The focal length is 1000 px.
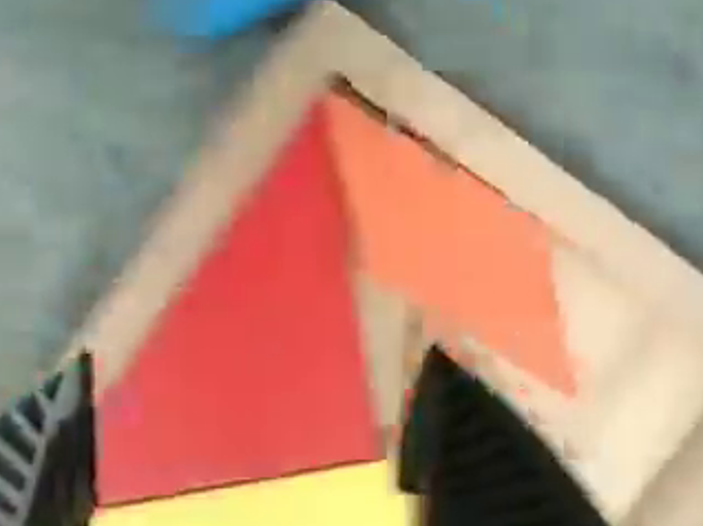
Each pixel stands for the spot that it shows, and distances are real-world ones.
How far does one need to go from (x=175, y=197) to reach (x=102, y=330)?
25 millimetres

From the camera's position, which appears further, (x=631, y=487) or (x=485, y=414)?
(x=631, y=487)

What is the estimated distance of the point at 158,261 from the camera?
0.161m

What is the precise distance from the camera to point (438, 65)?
0.548 feet

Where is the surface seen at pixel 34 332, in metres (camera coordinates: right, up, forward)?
(-0.054, -0.012, 0.166)

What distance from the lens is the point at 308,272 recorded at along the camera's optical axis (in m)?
0.167

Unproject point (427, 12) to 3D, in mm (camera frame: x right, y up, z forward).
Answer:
(12, 40, 164)

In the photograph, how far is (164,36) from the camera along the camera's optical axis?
156mm

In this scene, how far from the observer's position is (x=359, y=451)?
0.585 ft

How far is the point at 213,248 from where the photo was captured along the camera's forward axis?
0.163 metres

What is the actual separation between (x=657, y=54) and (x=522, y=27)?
0.021 m

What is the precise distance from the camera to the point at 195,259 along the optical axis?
0.534 feet

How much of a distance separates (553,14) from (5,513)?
0.377 feet

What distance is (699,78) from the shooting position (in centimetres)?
16.9

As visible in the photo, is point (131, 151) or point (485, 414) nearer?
point (485, 414)

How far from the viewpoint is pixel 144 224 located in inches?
6.54

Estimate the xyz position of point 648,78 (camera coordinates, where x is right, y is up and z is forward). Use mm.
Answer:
(47, 30, 170)

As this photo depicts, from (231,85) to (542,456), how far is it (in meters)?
0.081

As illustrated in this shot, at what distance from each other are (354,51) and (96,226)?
51 mm

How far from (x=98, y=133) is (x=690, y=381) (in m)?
0.114
